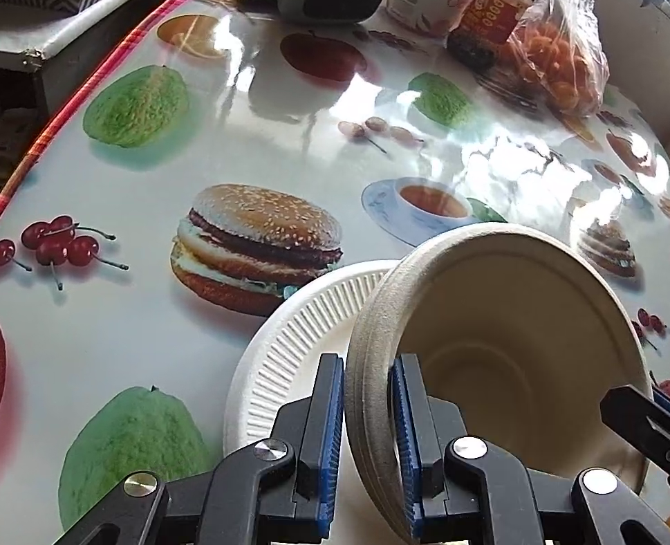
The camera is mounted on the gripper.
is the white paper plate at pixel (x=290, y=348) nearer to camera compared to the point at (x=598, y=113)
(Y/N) Y
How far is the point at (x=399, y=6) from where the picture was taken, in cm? That's 43.4 centimeters.
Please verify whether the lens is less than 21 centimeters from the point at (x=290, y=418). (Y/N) Y
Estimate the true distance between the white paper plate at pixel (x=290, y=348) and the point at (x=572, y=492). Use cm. Approximately 13.0 centimeters.
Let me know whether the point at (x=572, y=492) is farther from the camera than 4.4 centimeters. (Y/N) Y
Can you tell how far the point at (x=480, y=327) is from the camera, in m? Maybe 0.172 meters.
